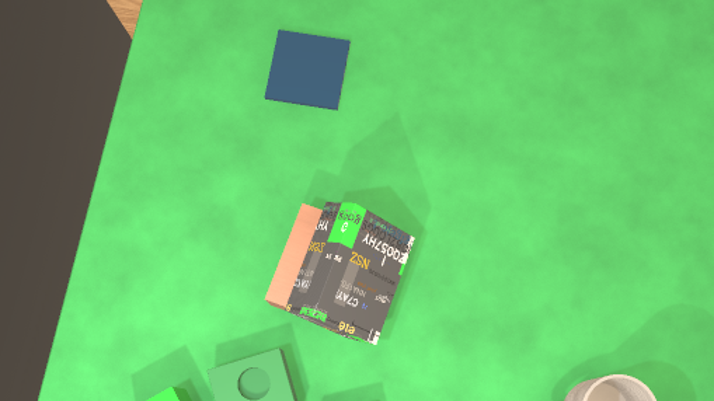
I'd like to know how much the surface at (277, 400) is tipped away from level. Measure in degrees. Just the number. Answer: 0
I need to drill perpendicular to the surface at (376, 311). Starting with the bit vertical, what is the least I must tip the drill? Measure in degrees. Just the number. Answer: 42
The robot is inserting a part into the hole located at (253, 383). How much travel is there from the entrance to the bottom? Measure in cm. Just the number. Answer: 0.9
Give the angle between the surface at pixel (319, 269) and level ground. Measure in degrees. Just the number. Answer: 48
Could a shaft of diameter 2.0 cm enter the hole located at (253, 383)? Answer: Yes
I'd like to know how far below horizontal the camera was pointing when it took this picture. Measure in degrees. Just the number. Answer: 74
